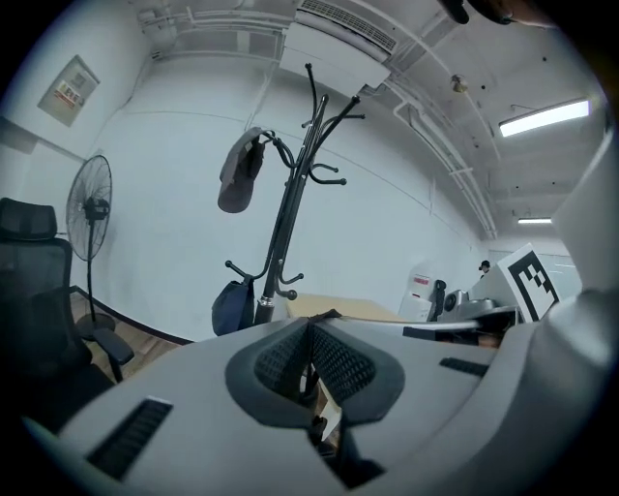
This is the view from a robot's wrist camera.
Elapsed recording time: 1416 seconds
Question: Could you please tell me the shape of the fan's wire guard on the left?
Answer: Round

Question: Camera-to-spot at x=232, y=306 range? Reply in plain English.
Answer: About 0.39 metres.

Question: From where this photo was taken, how far away is the rack at x=291, y=203? Reply in plain English.
Answer: 0.43 metres or so.

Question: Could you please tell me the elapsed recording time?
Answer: The elapsed recording time is 1416 seconds.

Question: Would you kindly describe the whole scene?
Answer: The photo shows a white-walled room through a wide, rounded lens, with a black coat rack holding a cap in the middle. A black office chair and a standing fan are on the left, while a black-and-white patterned marker is on the right. Pipes and lights run along the ceiling, and grey gripper parts fill the foreground.

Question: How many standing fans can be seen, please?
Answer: One standing fan

Question: i need the depth for the dark cap at x=240, y=175
Reply in plain English.
Answer: 0.46 metres from the camera.

